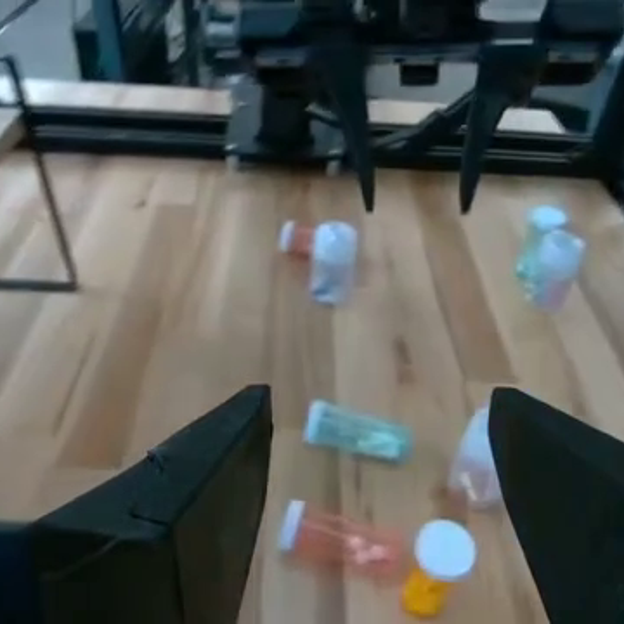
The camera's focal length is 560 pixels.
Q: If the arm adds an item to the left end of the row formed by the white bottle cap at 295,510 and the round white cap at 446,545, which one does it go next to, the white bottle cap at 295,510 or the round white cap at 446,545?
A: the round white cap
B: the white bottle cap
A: B
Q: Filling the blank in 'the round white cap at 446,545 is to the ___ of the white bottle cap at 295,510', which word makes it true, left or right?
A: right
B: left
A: A
